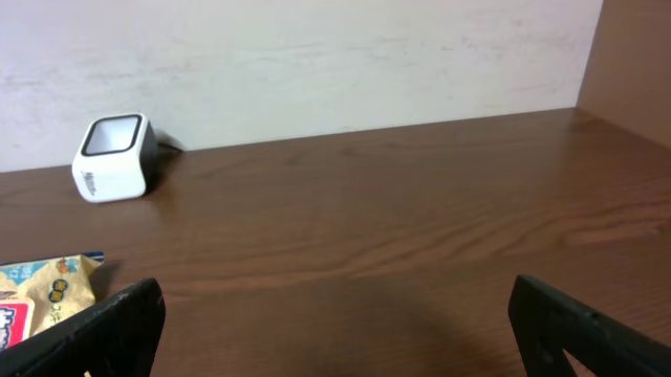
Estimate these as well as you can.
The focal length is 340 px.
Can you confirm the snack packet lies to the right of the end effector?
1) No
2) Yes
1
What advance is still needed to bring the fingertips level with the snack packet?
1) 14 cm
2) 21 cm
1
